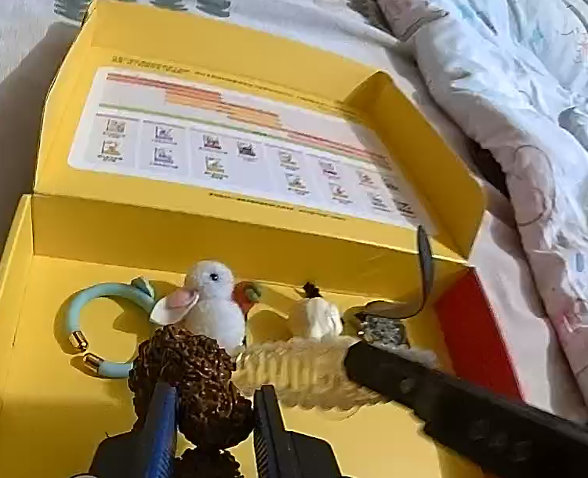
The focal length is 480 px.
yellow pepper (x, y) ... Yellow pepper not found.
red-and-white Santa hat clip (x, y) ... Red-and-white Santa hat clip not visible.
lens-to-lid at pixel column 245, row 128 distance ... 39 cm.
measured depth of the yellow box at pixel column 18, row 410 ... 21 cm.
nearer the camera, the point at column 517, row 281 or the point at column 430, row 422 ... The point at column 430, row 422.
